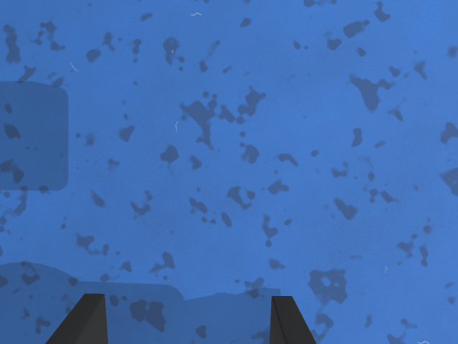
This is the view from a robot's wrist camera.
The planar move that aligns the end effector with the surface at (256, 271) is 1.1 inches to the right and 0.7 inches up.
The planar move that aligns the end effector with the surface at (104, 28) is 1.5 inches to the left and 4.7 inches up.
